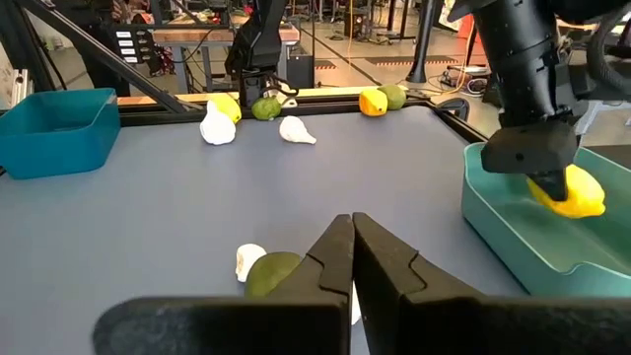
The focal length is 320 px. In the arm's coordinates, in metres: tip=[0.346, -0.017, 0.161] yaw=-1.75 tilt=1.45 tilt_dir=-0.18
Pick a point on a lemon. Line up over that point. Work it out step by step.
Lemon: at (585, 193)
Going straight down, the gripper lands: below the image
Offset right in the image: about 0.244 m
Offset up in the image: about 0.170 m
Image right, in the arm's axes = (cos(yaw), sin(yaw)) = (cos(-1.75), sin(-1.75)) = (-0.178, -0.984)
Image up, in the arm's axes = (-sin(yaw), cos(yaw)) = (0.984, -0.178)
Move = offset right * image right + offset up * image up = 0.244 * (-0.178, -0.984) + 0.170 * (0.984, -0.178) = (0.124, -0.270) m
Target = tip + move = (0.346, -0.017) + (0.124, -0.270) = (0.470, -0.287) m
Length of the move = sqrt(0.124^2 + (-0.270)^2) = 0.297 m
Lined up before the move (within 0.02 m)? 0.297 >= 0.02, so no
